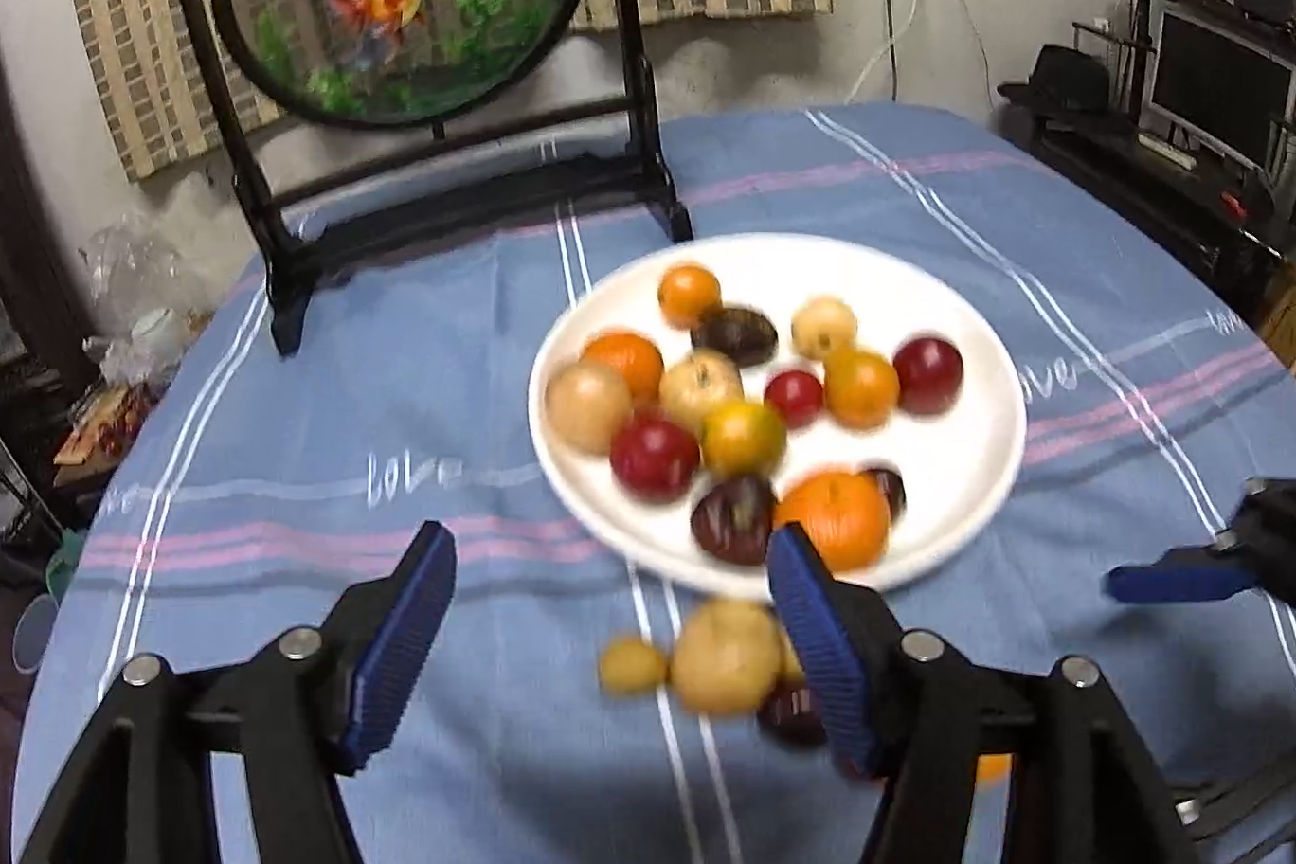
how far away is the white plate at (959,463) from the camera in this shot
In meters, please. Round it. The camera is 0.24m from the white plate at (959,463).
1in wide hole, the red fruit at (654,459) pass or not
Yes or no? No
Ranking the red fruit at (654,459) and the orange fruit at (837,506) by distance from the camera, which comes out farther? That would be the red fruit.
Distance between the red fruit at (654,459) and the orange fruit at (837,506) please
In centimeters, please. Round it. Around 8cm, point to point.
